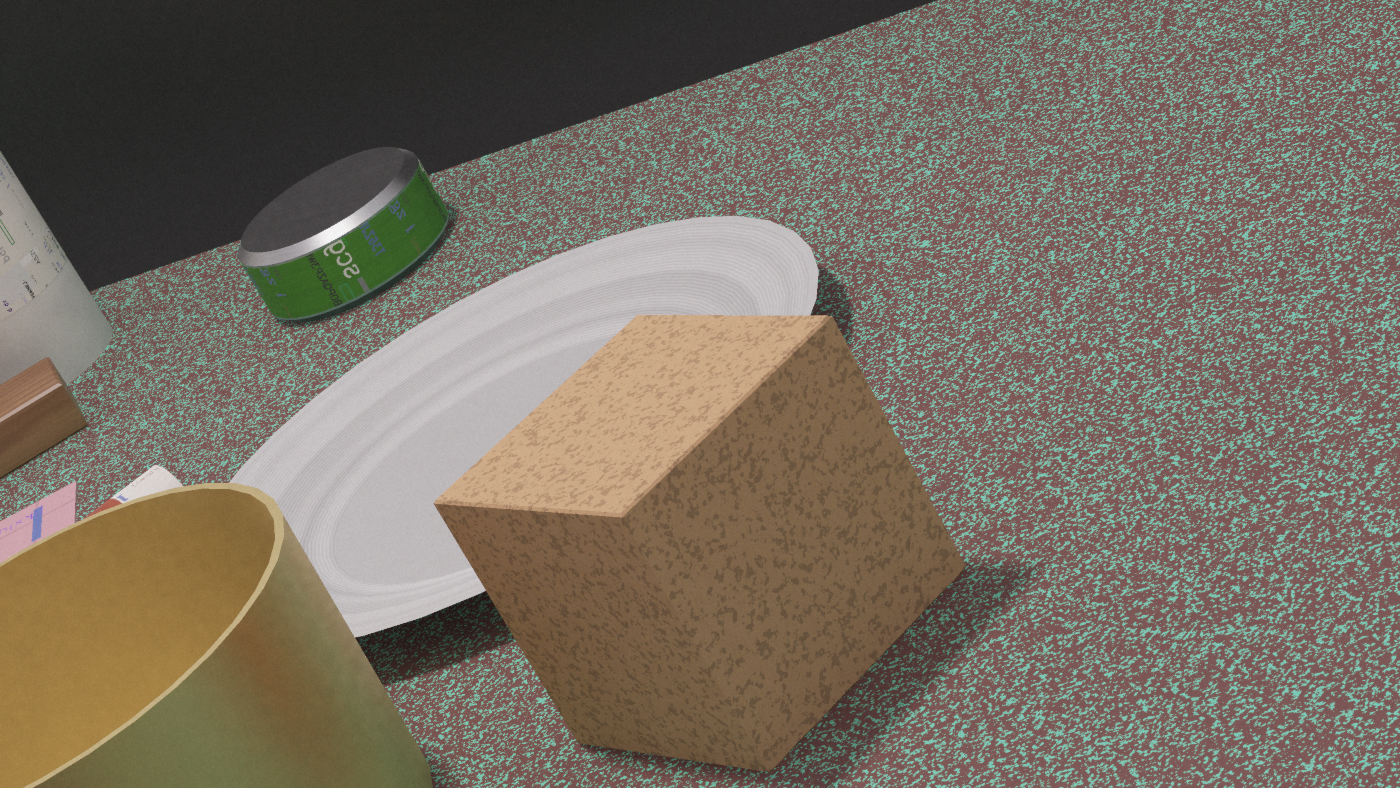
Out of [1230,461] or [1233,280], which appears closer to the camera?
[1230,461]

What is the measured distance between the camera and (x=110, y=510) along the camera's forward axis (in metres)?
1.140

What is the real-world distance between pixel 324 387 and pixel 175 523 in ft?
0.962

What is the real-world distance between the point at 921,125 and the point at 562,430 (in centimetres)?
36.1

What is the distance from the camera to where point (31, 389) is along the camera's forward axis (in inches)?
59.68

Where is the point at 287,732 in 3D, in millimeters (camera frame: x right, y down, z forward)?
(-116, 96, 1030)

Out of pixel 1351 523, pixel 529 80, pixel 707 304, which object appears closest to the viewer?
pixel 1351 523

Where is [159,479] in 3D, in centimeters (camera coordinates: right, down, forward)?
(-19.7, 3.1, 133.0)

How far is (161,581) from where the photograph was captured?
1149 mm

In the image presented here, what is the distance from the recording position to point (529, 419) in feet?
3.474

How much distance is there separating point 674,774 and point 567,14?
66.0 centimetres

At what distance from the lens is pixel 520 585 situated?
1.038 meters

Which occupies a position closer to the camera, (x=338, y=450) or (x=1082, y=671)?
(x=1082, y=671)

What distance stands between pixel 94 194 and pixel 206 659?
2.577 feet

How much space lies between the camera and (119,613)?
1.155m

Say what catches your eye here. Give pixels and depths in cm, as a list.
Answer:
- can (343, 234): 146.8 cm

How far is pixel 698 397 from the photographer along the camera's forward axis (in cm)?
101.6

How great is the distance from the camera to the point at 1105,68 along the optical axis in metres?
1.324
